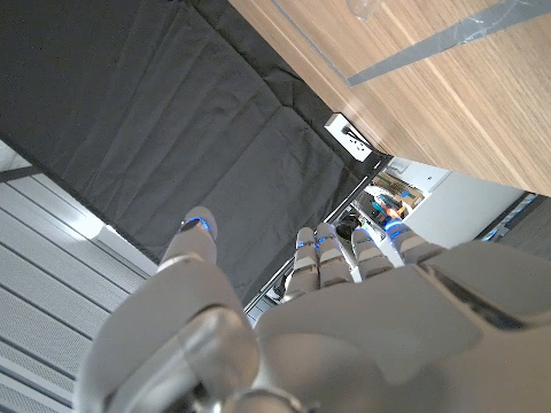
Q: how far apart the spot at <45, 239> and the spot at <414, 79>
Use millimetres. Answer in JSON.
A: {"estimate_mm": 2051}
Q: Looking at this photo, what's the depth of the spot at <45, 239> in millimetres? Answer in JSON.
A: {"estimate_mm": 1543}
Q: Less than 2000 millimetres between the lens and the spot at <288, 259>? Answer in JSON.
A: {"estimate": true}
Q: The spot at <414, 79> — depth in millimetres? Answer in JSON.
A: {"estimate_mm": 328}
Q: please estimate depth for the spot at <237, 56>
Use millimetres. Answer in JSON.
A: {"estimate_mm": 802}
Q: Distance from the spot at <327, 162> to the spot at <237, 56> in millimetres? Answer in JSON.
A: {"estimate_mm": 422}
